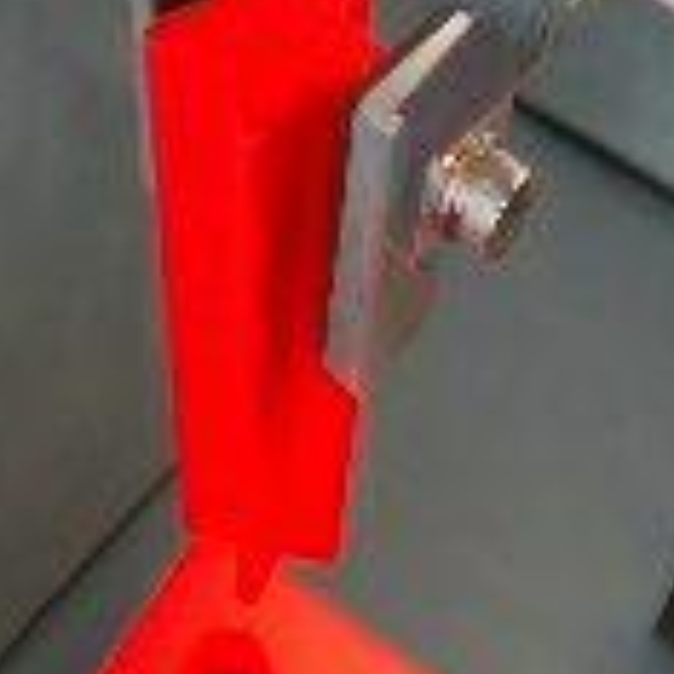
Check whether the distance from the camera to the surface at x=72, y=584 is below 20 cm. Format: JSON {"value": false}
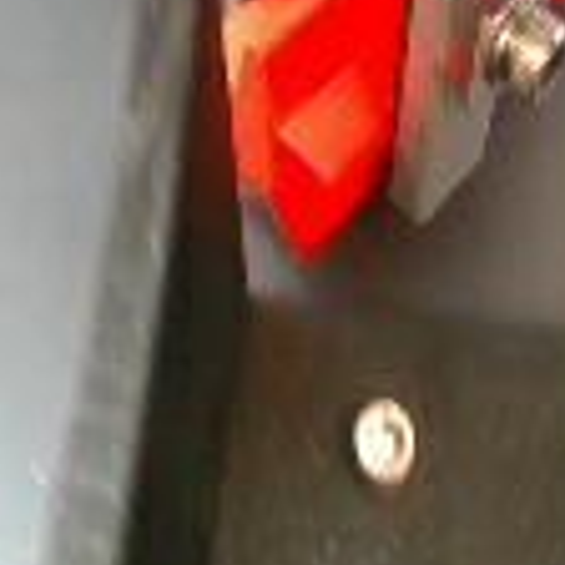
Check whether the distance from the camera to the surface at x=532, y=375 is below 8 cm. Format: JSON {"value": false}
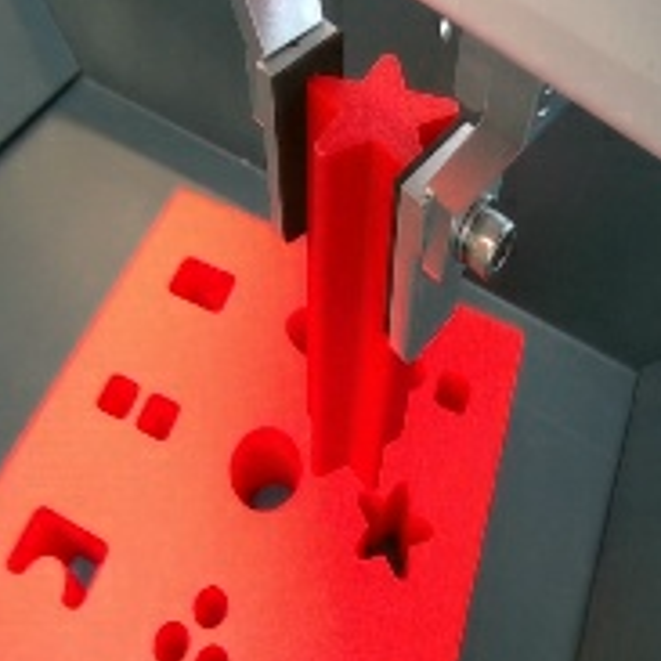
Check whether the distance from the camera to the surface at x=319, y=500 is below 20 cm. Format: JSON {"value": false}
